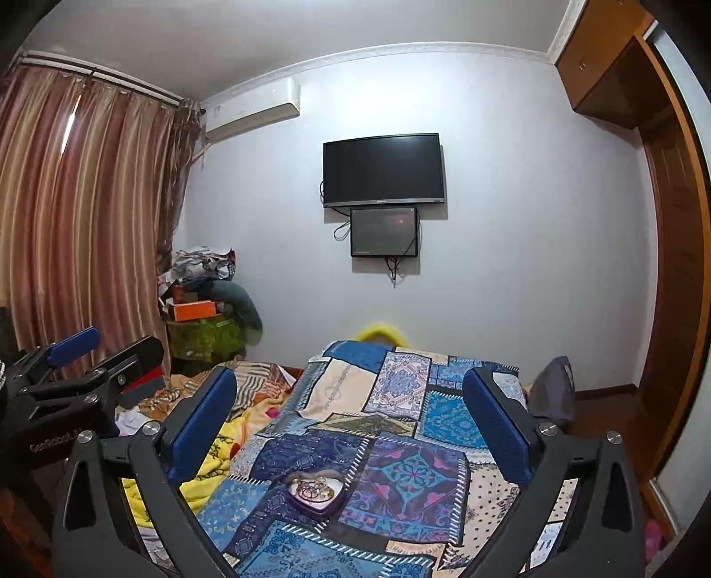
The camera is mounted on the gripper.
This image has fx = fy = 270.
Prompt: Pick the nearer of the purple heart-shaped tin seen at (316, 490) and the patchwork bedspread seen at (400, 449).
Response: purple heart-shaped tin

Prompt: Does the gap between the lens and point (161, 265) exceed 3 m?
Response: nope

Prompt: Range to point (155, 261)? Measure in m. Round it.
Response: 1.7

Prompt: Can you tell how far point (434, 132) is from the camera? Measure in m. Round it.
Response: 1.4

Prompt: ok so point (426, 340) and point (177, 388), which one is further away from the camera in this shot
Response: point (426, 340)

